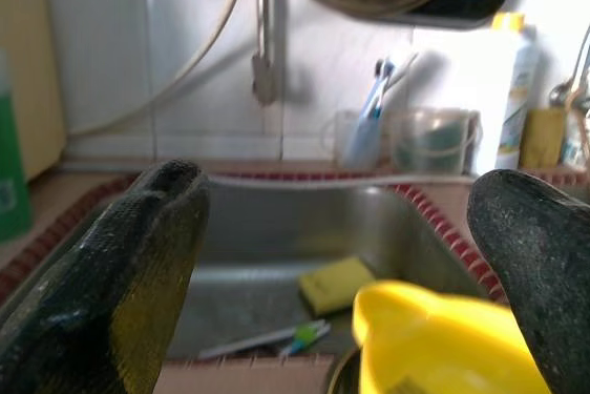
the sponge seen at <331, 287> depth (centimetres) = 56.4
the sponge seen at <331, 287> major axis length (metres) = 0.097
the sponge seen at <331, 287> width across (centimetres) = 6.3
